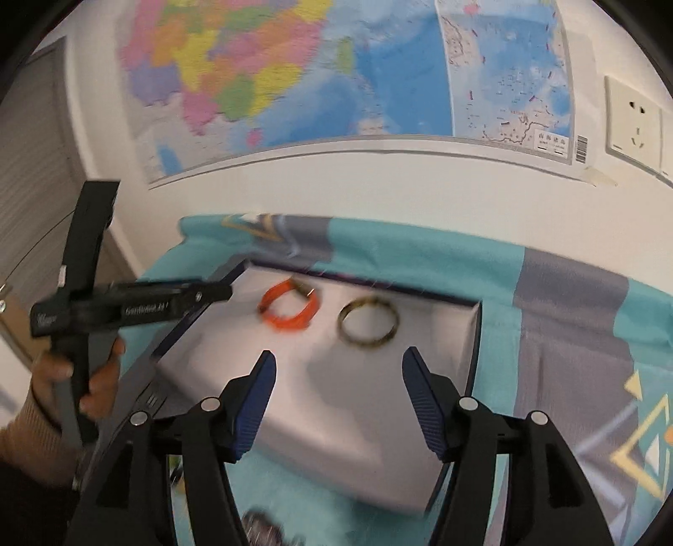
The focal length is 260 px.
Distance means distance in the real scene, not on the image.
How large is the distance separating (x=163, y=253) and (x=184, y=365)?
77.4 cm

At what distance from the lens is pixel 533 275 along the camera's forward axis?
0.768 feet

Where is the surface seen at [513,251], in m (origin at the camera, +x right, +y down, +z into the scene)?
(0.199, -0.044, 0.241)

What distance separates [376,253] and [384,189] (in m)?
0.084

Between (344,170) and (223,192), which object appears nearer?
(344,170)

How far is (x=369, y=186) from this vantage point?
0.299m

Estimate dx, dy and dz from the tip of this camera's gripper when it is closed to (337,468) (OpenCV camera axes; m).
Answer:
(-0.001, 0.094, 0.027)

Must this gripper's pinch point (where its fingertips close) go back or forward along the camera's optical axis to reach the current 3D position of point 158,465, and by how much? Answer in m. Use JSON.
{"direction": "back", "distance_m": 0.081}

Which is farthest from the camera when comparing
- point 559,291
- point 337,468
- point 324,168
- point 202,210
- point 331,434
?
point 202,210

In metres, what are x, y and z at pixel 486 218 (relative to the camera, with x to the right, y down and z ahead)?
(0.168, -0.082, 0.249)

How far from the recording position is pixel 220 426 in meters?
0.066

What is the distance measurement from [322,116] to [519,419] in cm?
33.2

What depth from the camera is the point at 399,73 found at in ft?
0.617

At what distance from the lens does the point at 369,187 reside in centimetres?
30.1

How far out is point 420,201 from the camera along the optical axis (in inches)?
11.02

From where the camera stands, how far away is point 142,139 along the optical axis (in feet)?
1.461

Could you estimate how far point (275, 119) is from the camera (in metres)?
0.288

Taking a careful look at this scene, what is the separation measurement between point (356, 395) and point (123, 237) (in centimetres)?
148.8

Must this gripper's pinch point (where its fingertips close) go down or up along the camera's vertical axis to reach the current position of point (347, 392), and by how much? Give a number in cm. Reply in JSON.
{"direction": "down", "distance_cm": 4.9}

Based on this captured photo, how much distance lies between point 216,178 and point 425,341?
0.448 metres

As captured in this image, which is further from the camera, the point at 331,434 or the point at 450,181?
the point at 450,181

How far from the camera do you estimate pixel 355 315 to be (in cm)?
26.6

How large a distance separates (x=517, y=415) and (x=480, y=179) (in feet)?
0.756

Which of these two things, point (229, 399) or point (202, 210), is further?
point (202, 210)

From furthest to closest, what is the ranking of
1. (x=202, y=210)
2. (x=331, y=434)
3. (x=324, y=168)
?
(x=202, y=210)
(x=324, y=168)
(x=331, y=434)

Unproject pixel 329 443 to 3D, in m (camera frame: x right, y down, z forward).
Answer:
(-0.006, 0.117, 0.173)

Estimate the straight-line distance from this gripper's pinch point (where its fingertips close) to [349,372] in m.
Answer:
0.096
